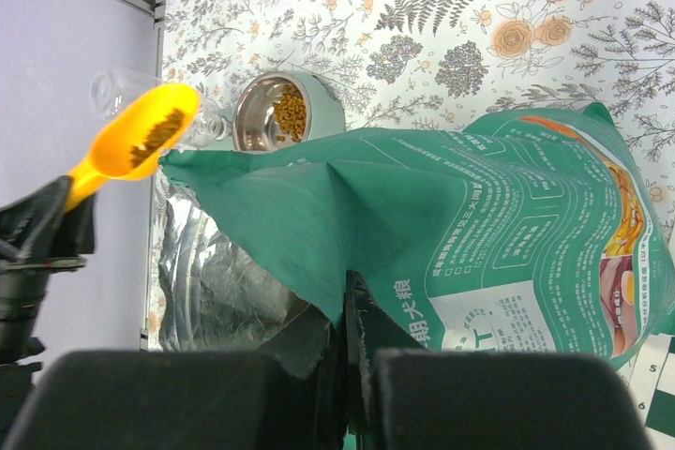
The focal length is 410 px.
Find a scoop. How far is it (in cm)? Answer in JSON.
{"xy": [145, 130], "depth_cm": 38.8}
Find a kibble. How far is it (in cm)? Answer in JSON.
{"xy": [289, 108], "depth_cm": 55.8}
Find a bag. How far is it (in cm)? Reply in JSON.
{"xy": [490, 220], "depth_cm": 16.1}
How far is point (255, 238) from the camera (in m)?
0.112
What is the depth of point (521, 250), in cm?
17.2
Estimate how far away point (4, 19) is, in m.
0.605
